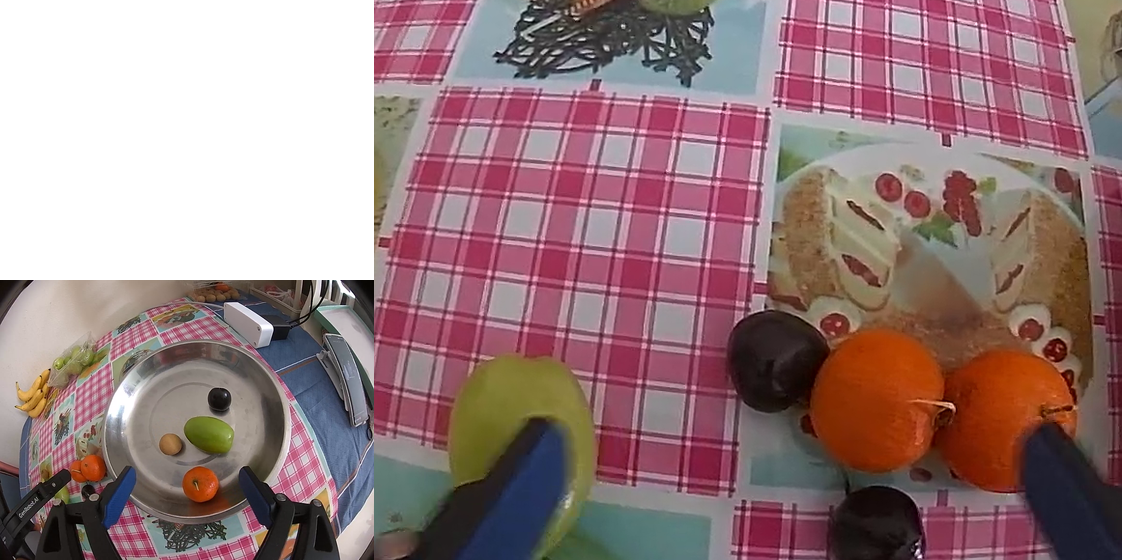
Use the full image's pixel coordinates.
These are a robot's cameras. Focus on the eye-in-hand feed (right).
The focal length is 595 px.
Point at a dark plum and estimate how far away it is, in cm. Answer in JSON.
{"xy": [775, 360], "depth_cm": 15.0}
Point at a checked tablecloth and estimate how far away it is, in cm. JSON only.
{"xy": [586, 231], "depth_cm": 17.2}
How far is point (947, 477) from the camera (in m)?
0.162
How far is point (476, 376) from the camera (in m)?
0.126
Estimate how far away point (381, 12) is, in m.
0.189
